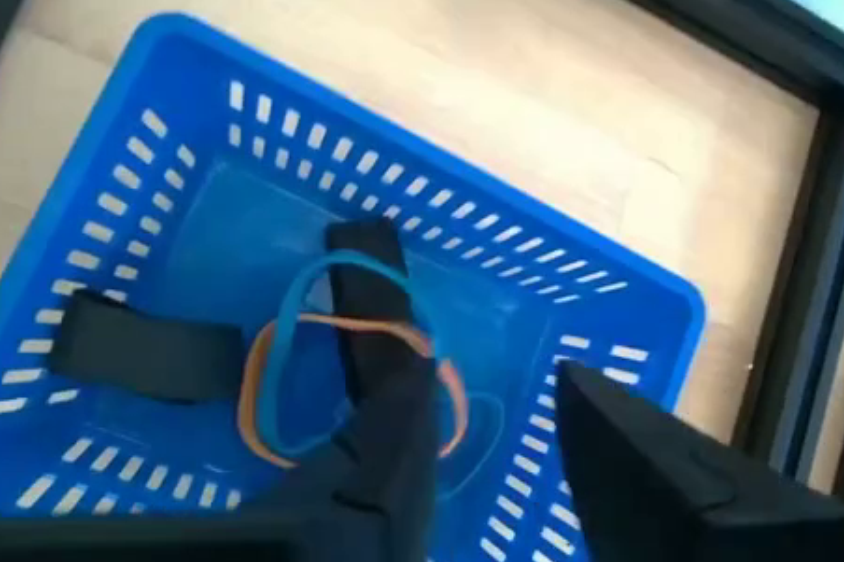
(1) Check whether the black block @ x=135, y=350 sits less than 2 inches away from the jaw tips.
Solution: Nope
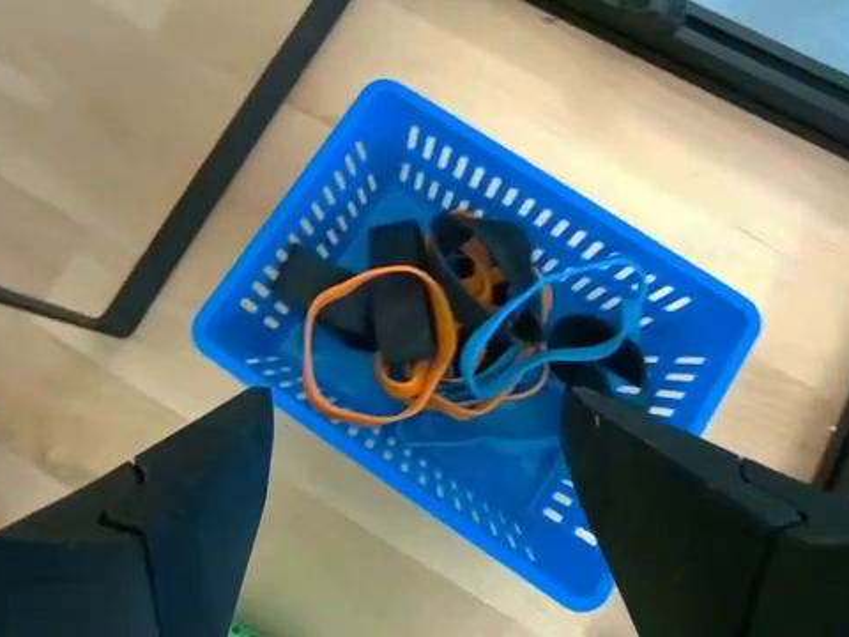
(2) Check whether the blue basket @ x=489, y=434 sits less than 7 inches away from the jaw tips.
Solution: Yep
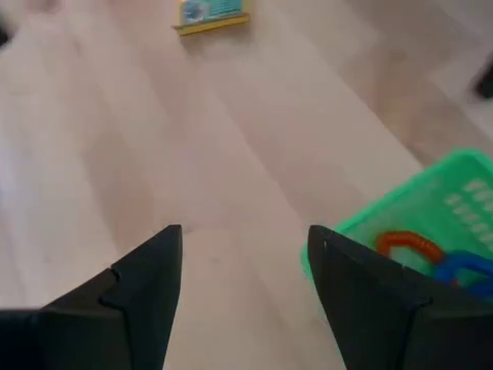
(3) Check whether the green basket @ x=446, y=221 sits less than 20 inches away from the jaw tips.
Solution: Yep
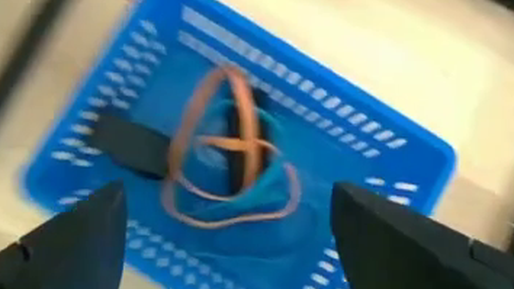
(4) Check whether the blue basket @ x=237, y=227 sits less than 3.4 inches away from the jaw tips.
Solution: Nope
